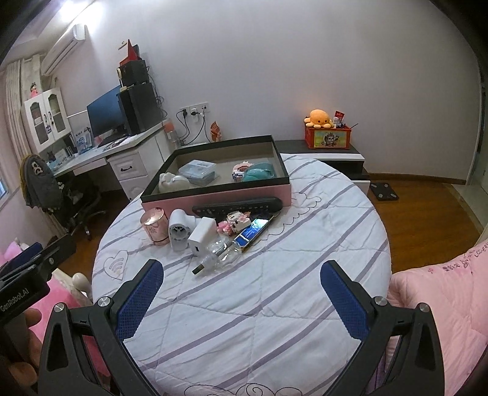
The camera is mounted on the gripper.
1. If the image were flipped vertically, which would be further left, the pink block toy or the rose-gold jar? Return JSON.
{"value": "the rose-gold jar"}
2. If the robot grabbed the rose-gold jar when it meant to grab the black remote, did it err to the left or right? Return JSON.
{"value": "left"}
